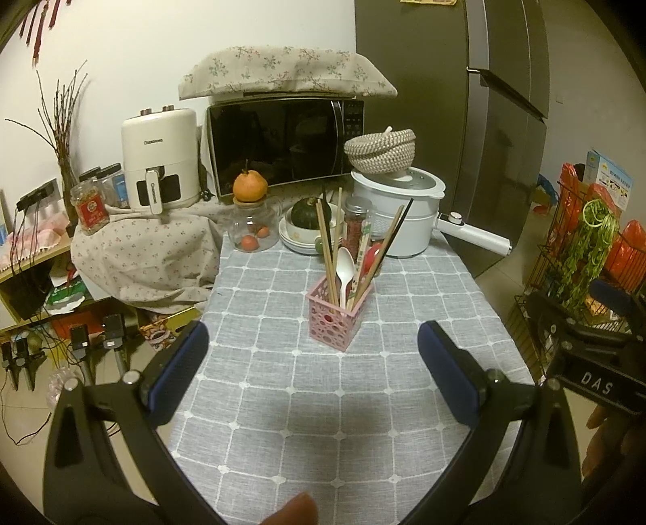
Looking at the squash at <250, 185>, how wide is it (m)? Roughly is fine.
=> 0.08 m
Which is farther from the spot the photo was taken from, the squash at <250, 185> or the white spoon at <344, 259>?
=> The squash
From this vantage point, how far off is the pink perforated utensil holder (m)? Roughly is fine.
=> 0.36 m
